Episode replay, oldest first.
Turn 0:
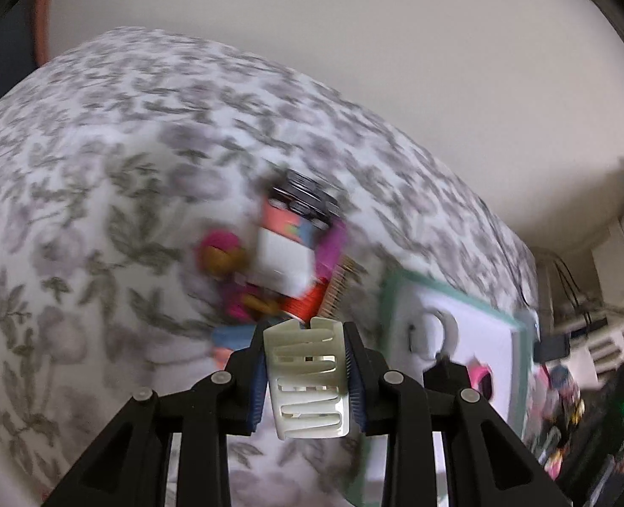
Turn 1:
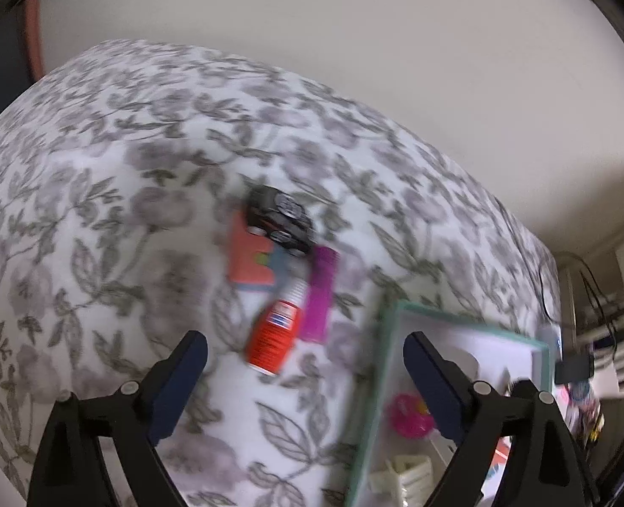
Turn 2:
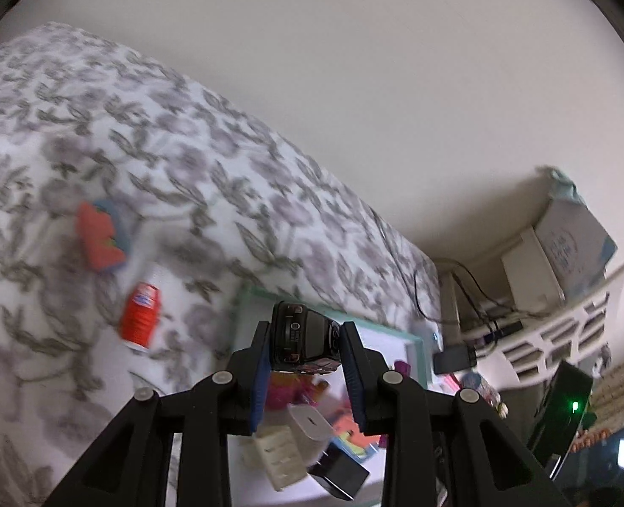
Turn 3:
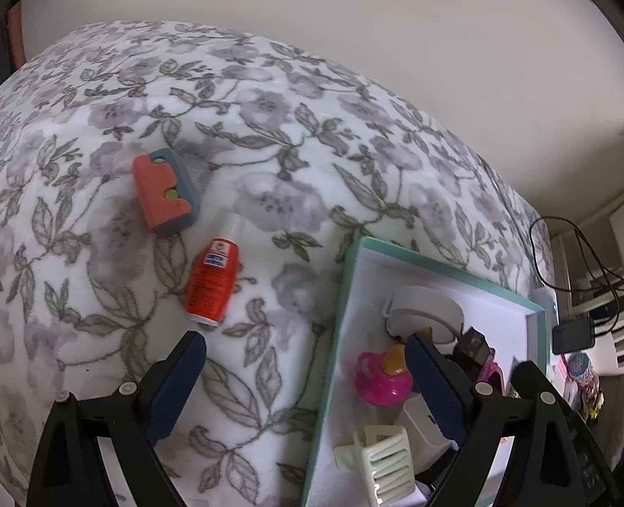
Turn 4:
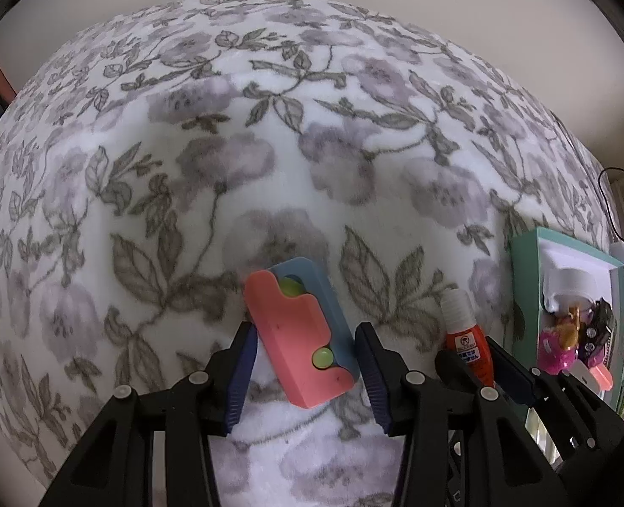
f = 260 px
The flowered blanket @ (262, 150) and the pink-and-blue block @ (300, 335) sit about 4.6 in from each other.
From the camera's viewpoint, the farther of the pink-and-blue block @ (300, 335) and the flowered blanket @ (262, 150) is the flowered blanket.
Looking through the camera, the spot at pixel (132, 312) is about 4.9 in away.
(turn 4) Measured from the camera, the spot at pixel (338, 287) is 5.6 in away.
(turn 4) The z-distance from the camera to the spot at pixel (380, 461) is 4.6 in.
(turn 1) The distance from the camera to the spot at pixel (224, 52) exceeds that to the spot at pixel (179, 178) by 5.7 in.
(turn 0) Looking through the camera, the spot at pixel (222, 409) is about 2.6 in away.
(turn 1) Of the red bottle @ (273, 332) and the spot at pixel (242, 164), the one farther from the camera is the spot at pixel (242, 164).
